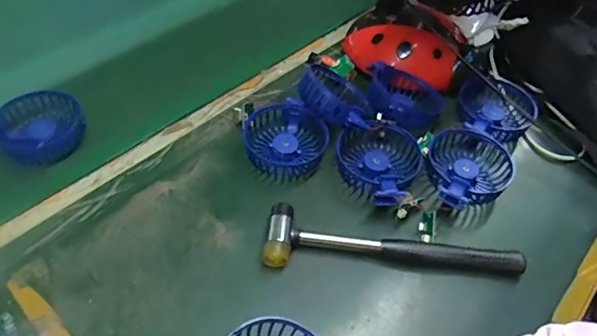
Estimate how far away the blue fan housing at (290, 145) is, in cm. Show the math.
Endpoints: (242, 137), (329, 137)
True span: about 9.8 cm
Span in the image = 329 - 242 = 87 px
Focal length: about 470 px
Distance from the camera = focal length * true span / span in the image = 470 * 9.8 / 87 = 52.9 cm
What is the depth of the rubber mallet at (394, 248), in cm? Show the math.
Endpoints: (263, 250), (526, 258)
True span: about 25.2 cm
Span in the image = sqrt((526 - 263)^2 + (258 - 250)^2) = 263 px
Distance from the camera = focal length * true span / span in the image = 470 * 25.2 / 263 = 45.0 cm
